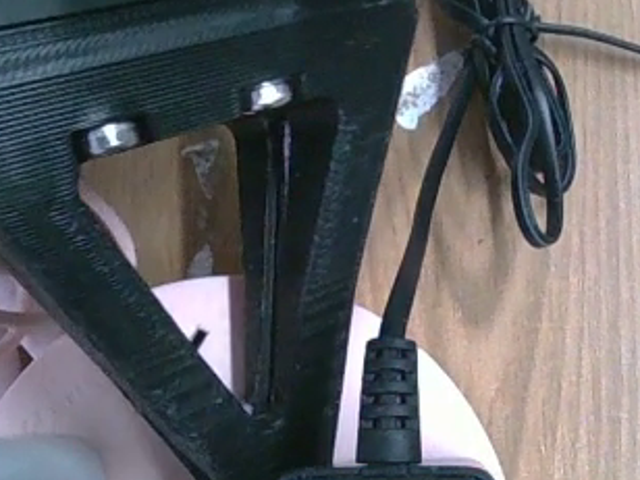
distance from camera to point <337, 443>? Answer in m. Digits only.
0.133
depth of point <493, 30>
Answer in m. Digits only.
0.170
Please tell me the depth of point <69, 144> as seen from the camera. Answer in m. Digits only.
0.093
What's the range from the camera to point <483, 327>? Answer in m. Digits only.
0.168
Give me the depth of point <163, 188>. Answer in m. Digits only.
0.185
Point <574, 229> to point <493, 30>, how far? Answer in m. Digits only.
0.045
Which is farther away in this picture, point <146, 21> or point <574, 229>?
point <574, 229>
